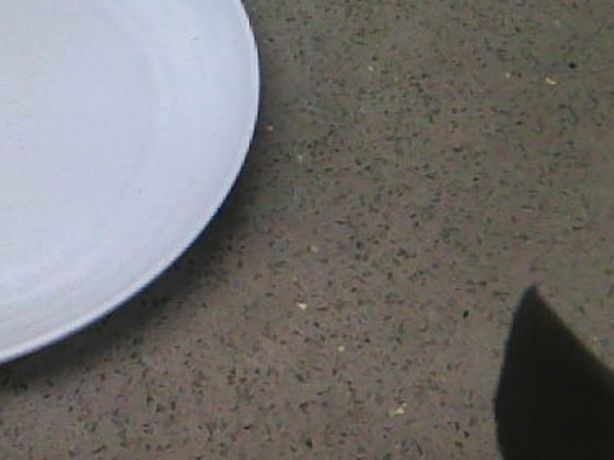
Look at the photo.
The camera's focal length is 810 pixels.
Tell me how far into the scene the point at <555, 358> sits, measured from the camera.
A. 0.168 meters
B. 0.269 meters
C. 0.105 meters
C. 0.105 meters
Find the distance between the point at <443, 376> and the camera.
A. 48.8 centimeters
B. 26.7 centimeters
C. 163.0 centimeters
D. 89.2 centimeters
B. 26.7 centimeters
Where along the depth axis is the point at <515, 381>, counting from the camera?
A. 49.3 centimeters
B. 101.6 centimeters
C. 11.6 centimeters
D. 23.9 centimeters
C. 11.6 centimeters
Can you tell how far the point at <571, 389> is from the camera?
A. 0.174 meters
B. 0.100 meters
B. 0.100 meters
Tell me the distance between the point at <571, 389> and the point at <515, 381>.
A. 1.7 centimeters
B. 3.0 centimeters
A. 1.7 centimeters
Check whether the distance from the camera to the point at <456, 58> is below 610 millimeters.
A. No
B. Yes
B. Yes
